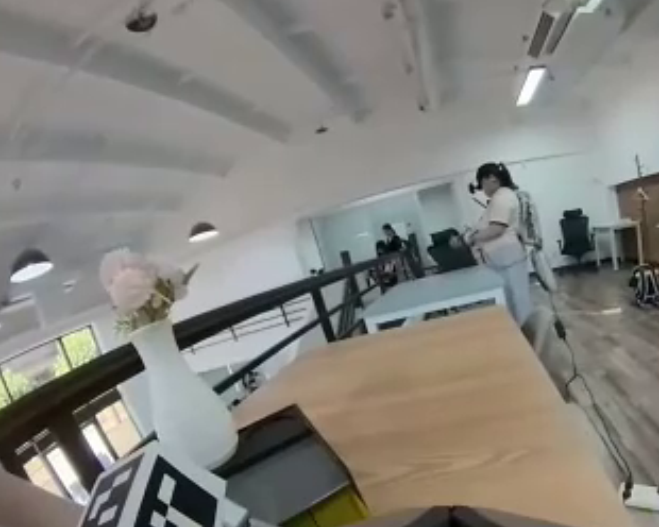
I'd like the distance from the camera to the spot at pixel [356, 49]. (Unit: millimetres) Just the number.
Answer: 3989
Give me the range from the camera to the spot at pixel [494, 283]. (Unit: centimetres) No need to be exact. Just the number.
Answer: 159
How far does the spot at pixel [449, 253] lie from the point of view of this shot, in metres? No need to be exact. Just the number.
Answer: 3.23
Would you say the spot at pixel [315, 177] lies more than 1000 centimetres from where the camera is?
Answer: No
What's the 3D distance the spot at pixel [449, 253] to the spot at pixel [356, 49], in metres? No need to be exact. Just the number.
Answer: 2.87
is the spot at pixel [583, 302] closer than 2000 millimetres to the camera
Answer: No
